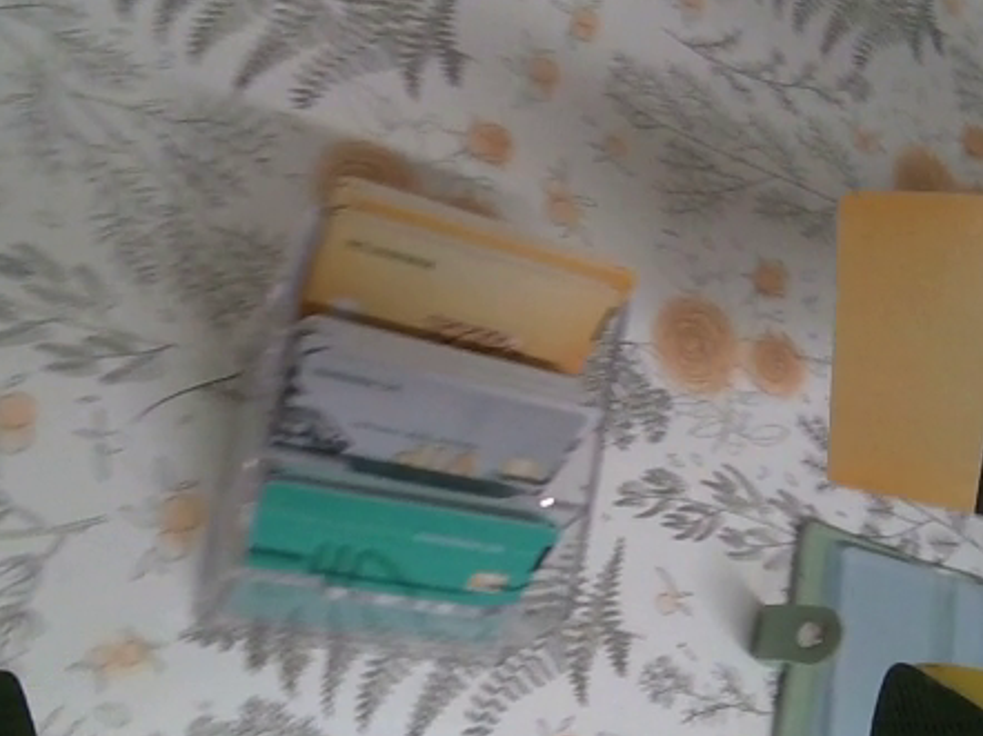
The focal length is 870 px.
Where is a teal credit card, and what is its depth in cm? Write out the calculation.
Position in the image: (370, 541)
Edge pixels: (255, 523), (536, 565)
Span in pixels = √((536 − 255)² + (565 − 523)²) = 284 px
Actual span ≈ 8.5 cm
Depth = focal length × actual span / span in pixels = 870 × 8.5 / 284 = 26.0 cm
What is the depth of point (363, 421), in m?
0.244
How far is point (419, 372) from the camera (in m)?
0.237
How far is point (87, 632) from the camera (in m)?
0.252
